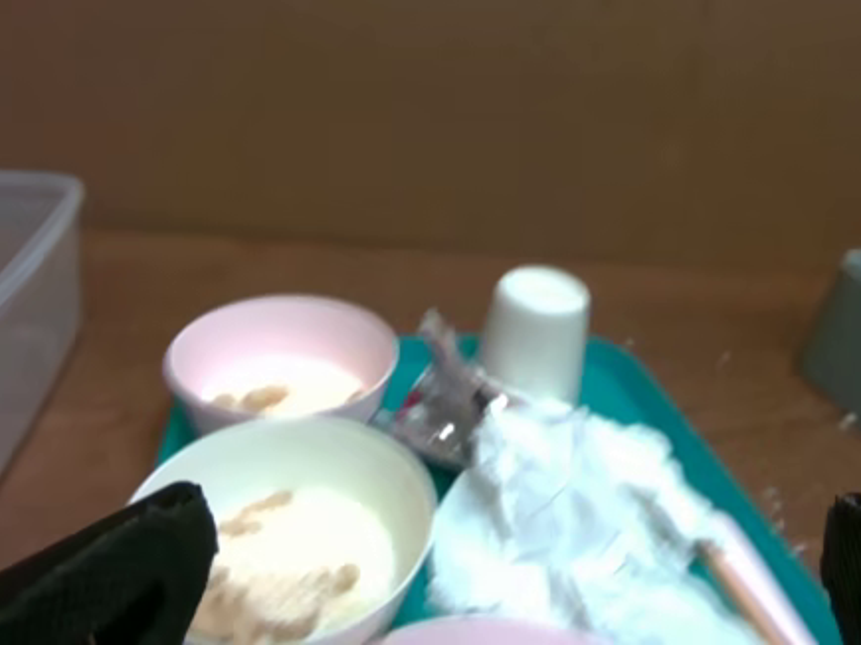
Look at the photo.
To be in line with the teal tray @ [622, 394], the fingertips should slide 7 centimeters to the right.
Projected onto the approach axis, the distance from the fingertips to the teal tray @ [622, 394] comes to 30 centimeters.
